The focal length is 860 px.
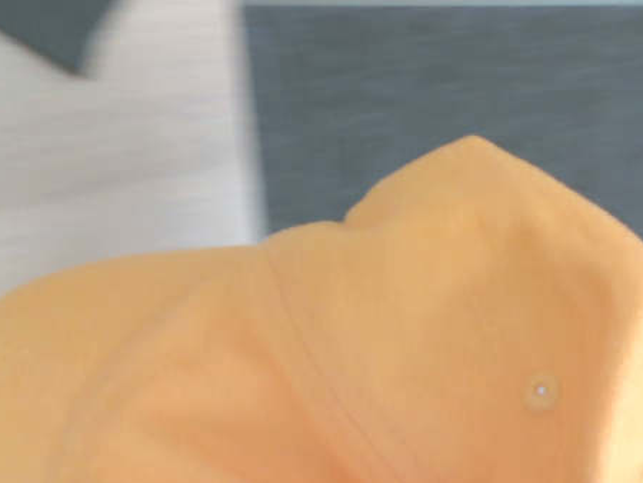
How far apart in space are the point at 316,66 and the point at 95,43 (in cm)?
96.8

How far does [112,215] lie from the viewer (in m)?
0.384

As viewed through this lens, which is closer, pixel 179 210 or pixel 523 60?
pixel 179 210

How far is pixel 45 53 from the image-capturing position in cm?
36.4

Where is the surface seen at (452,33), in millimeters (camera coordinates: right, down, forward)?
(220, -351, 1436)

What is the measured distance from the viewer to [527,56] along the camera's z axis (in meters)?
1.522

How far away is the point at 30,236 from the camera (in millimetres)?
369

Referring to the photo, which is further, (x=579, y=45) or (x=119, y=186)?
(x=579, y=45)

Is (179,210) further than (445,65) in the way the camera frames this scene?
No

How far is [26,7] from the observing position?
0.359 metres

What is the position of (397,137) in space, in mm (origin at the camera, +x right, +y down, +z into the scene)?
(124, -169, 1402)

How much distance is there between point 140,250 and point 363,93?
3.319 feet

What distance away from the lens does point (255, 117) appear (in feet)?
4.212

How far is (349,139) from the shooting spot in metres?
1.359

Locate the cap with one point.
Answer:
(345, 390)

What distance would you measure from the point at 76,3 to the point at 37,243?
10.2 centimetres

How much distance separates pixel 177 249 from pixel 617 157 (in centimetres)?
142.1

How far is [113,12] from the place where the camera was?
377mm
